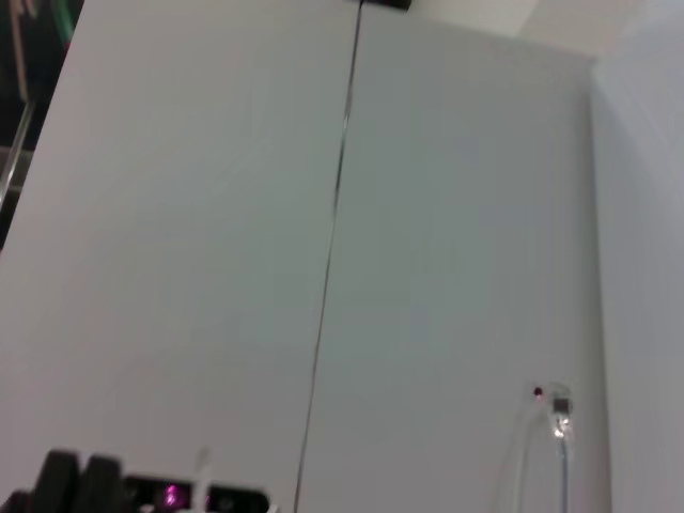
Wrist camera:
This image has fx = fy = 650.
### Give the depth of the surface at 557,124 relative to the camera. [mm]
946 millimeters.

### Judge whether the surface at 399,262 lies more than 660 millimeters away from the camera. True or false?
True.

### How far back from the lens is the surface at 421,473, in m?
0.760 meters.

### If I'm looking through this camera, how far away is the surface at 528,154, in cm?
92.3 centimeters.

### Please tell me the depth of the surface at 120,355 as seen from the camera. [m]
0.748 meters.

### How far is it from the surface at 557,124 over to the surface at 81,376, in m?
0.718 meters.

